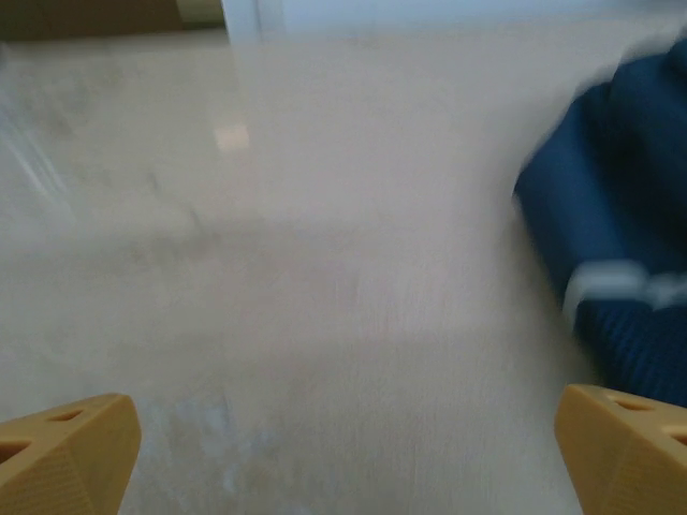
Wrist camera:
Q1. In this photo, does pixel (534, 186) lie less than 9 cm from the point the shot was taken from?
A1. No

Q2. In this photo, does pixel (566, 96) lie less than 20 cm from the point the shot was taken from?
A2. No

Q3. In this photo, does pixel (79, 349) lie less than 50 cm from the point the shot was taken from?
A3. Yes

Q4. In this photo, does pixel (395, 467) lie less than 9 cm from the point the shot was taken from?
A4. No

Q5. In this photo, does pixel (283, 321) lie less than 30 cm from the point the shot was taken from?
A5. Yes

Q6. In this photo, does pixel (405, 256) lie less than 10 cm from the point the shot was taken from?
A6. No

